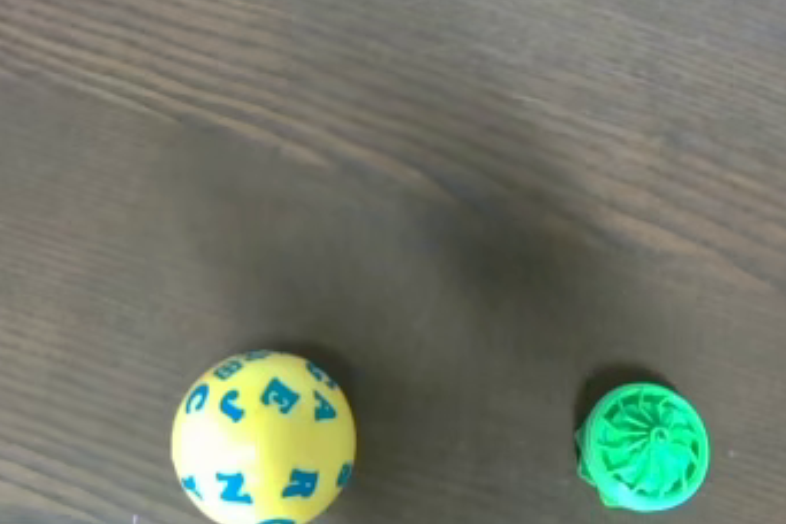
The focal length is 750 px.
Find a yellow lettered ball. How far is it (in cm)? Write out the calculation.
Position in the image: (263, 421)
Endpoints: (173, 443), (355, 443)
Size in pixels = 355 - 173 = 182 px
Actual size: about 6.2 cm
Distance = focal length * actual size / size in pixels = 750 * 6.2 / 182 = 25.5 cm
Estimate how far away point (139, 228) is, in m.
0.333
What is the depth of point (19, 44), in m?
0.355
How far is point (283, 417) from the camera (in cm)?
25.1
